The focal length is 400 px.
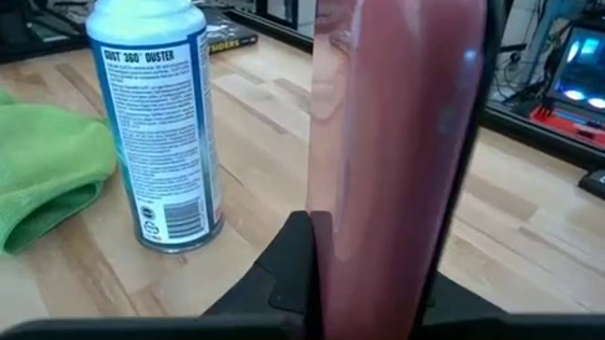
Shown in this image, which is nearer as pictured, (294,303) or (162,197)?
(294,303)

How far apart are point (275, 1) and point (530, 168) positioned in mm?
3377

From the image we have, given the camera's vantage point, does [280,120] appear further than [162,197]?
Yes

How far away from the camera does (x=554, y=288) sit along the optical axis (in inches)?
11.17

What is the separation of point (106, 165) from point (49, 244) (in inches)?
3.12

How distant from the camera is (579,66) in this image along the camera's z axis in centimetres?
220.5

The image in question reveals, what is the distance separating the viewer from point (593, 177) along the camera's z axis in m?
0.375

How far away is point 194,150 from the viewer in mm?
256

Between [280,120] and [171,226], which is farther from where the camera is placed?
[280,120]

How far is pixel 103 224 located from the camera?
1.028ft

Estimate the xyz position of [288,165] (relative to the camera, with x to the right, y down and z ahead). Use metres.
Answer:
(-0.014, -0.005, 0.395)

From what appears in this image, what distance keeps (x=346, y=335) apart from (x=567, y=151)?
0.443 m

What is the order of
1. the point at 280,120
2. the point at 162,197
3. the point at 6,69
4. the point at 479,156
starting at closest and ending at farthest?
the point at 162,197 → the point at 479,156 → the point at 280,120 → the point at 6,69

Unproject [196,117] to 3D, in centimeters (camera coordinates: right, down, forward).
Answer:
(-6.5, -3.2, 24.5)

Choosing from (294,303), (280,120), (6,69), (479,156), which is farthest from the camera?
(6,69)

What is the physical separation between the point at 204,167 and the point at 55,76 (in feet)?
1.340

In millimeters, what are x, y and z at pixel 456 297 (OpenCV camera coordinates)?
(24, 20, 64)

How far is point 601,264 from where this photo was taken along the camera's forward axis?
0.303 metres

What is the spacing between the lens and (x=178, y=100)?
0.231 meters

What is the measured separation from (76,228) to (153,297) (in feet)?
0.326

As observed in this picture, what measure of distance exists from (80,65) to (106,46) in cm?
44.5

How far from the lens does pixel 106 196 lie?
34.2 centimetres

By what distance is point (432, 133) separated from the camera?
49 millimetres
